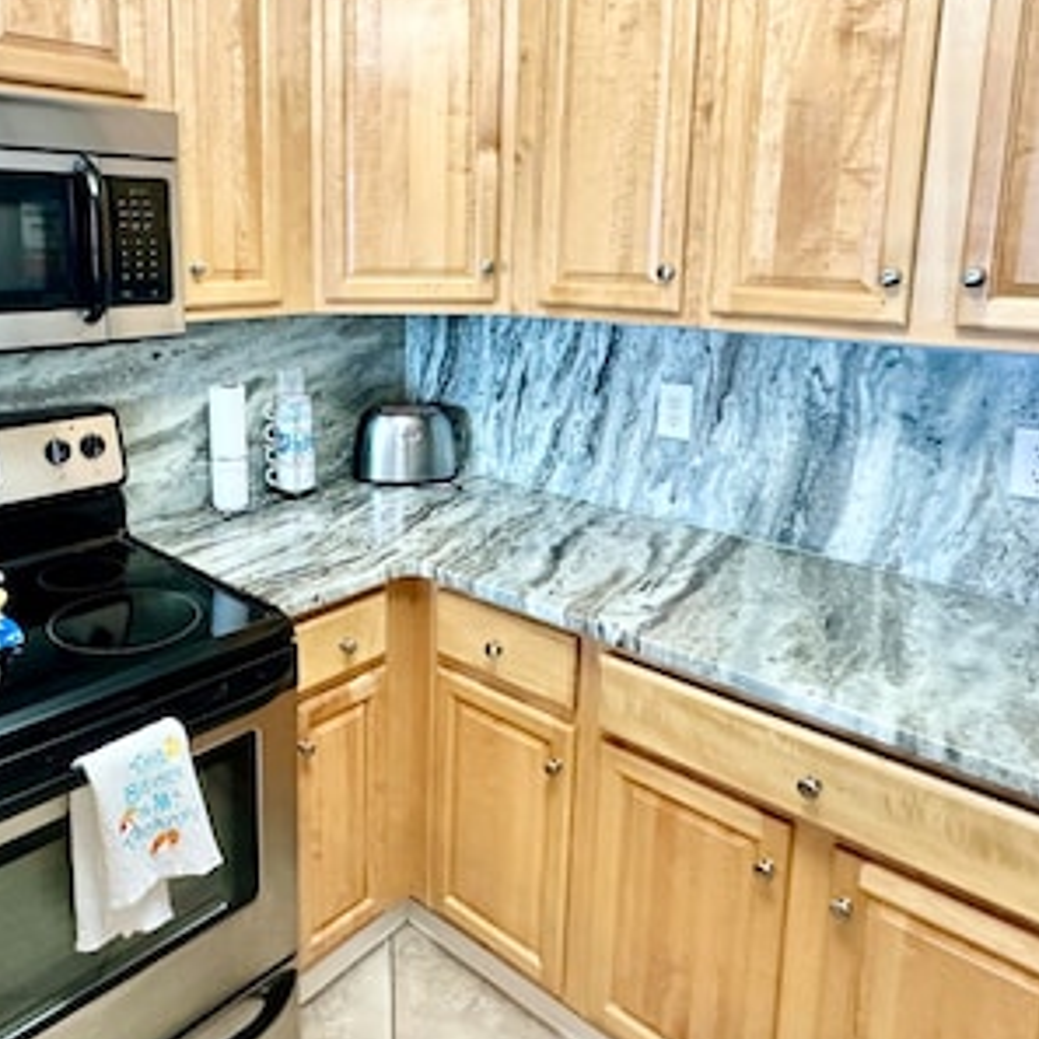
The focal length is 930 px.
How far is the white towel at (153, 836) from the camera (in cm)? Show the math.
Endpoints: (146, 725), (146, 935)
Actual span ≈ 30.1 cm
Span in the image = 935 - 725 = 210 px
Depth = focal length × actual span / span in the image = 930 × 30.1 / 210 = 133.3 cm
